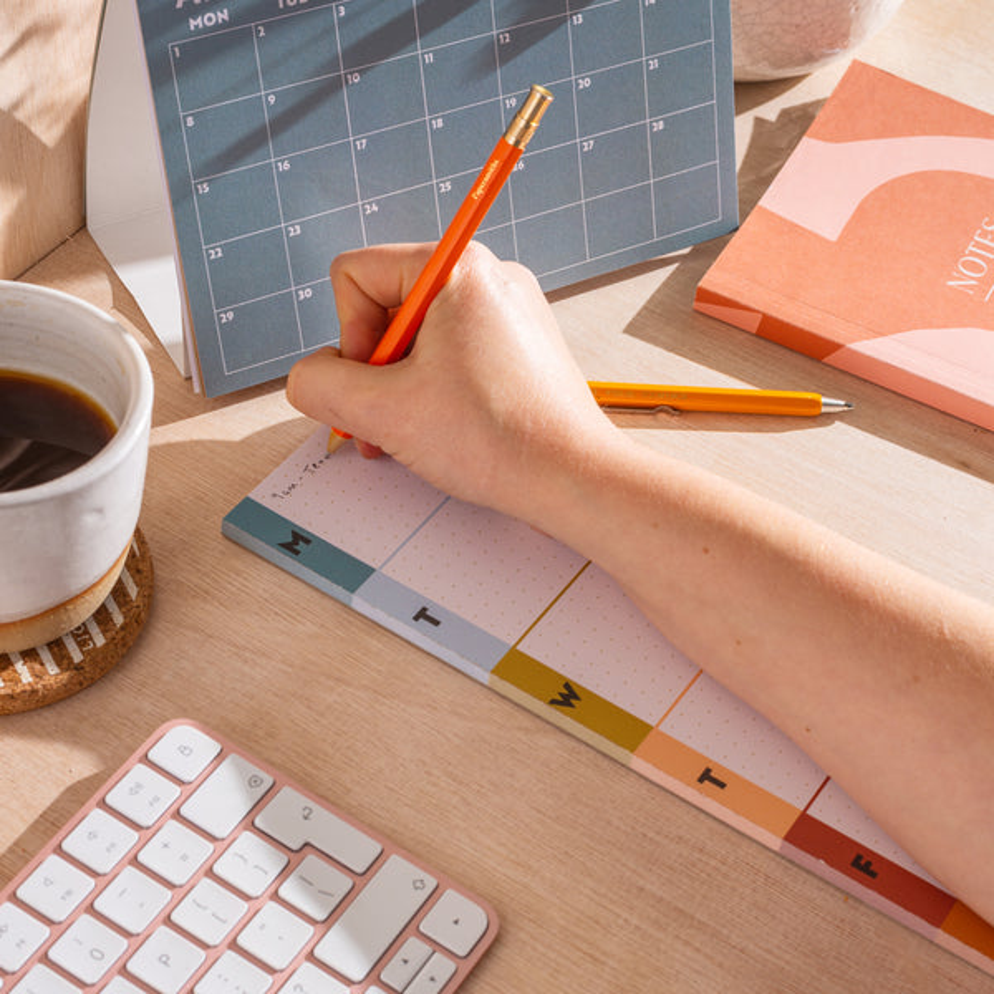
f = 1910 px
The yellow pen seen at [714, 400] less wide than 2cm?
yes
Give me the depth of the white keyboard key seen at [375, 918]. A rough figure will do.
53cm
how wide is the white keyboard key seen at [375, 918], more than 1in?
no
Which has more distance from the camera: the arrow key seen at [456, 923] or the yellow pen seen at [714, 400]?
the yellow pen
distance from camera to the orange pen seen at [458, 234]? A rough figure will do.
60cm
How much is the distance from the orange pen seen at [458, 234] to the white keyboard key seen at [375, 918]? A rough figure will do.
21cm
